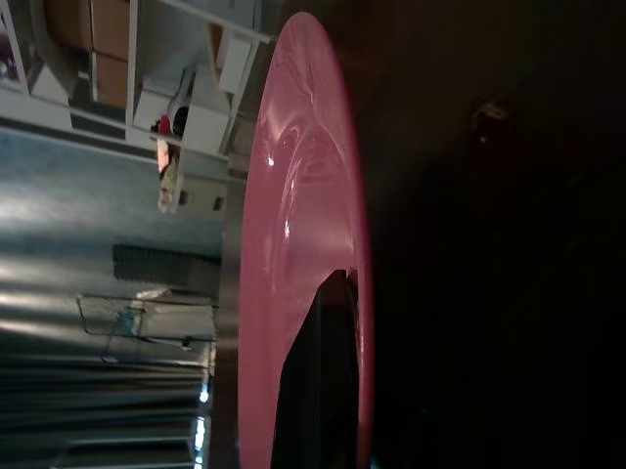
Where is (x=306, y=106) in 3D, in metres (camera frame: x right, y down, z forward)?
(-0.003, -0.051, 0.165)

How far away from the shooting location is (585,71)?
7.6 cm

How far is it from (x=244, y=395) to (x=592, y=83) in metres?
0.20

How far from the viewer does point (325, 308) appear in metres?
0.08

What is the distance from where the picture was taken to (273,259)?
209 mm

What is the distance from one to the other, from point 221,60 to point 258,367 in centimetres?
108.1

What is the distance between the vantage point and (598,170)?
0.07 metres

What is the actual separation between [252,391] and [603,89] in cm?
19.1

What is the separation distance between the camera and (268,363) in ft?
0.66

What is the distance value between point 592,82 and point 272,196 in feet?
0.51

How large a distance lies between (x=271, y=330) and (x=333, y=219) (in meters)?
0.08

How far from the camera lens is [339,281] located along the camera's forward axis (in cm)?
9.5

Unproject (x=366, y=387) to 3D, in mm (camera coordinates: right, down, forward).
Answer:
(9, 28, 70)

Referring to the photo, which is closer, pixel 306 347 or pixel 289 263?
pixel 306 347

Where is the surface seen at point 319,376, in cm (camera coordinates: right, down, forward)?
(0.1, 2.6, 6.9)

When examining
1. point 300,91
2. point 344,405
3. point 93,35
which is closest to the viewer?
point 344,405

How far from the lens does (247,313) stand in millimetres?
223

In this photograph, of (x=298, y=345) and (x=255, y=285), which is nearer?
(x=298, y=345)

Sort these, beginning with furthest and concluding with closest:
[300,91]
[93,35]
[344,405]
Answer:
1. [93,35]
2. [300,91]
3. [344,405]

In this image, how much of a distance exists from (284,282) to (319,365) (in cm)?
12.7

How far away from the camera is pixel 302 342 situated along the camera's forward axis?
0.257ft

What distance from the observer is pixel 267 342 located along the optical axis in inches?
8.08

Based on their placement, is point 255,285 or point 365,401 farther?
point 255,285
